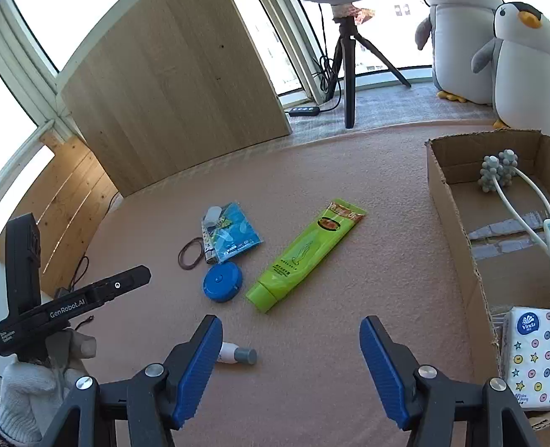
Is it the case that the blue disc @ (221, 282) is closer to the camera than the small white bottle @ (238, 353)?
No

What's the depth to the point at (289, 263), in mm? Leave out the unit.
259

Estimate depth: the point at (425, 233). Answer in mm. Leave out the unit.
226

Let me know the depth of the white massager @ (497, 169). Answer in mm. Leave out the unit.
178

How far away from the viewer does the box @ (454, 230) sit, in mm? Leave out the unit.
173

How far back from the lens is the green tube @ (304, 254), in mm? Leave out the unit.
260

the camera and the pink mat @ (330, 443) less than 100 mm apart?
No

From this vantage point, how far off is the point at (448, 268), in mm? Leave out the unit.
193

